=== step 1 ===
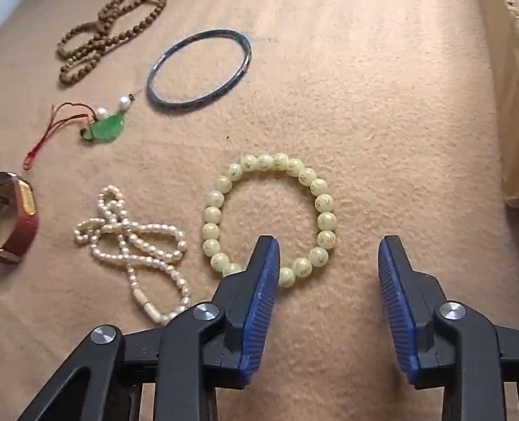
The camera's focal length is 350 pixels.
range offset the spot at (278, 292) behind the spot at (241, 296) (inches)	1.7
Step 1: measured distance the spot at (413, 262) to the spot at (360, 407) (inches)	2.4
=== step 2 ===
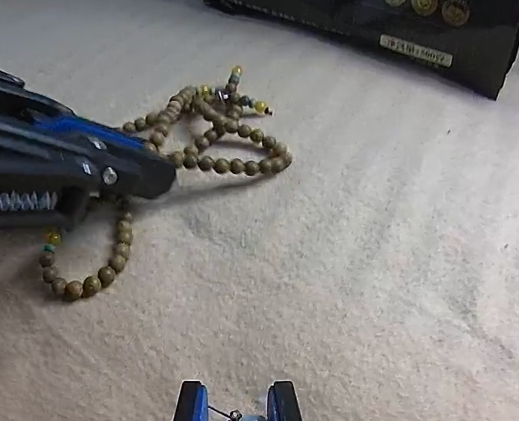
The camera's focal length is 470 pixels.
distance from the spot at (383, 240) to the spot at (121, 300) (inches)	4.1
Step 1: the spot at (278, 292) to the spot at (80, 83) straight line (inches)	8.7
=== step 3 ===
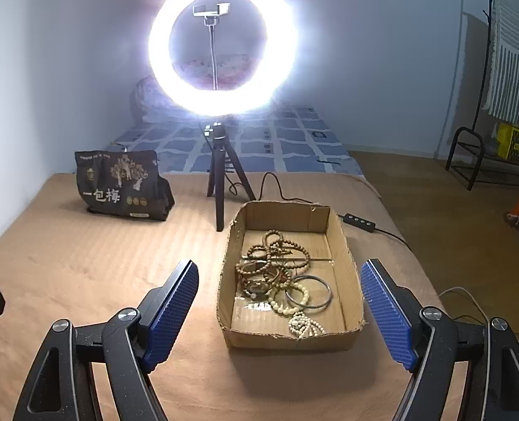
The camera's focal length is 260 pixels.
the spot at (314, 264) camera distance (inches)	16.2
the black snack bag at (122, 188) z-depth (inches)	19.4
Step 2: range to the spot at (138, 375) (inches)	5.6
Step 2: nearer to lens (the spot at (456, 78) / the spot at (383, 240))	spot at (383, 240)
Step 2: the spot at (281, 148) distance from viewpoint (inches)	8.3
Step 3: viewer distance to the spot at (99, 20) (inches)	26.1
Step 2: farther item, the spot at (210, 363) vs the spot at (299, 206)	spot at (299, 206)
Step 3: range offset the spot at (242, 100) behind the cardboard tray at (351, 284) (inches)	3.3
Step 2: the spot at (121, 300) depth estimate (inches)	6.4
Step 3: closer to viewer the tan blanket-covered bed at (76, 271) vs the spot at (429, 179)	tan blanket-covered bed at (76, 271)
